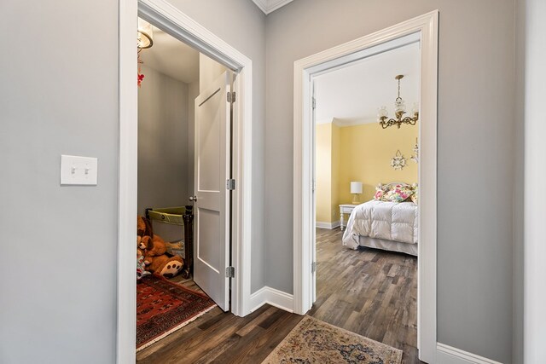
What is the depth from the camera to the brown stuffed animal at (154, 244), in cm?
283.6
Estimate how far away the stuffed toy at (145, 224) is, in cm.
294.4
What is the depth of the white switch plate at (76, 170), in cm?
96.7
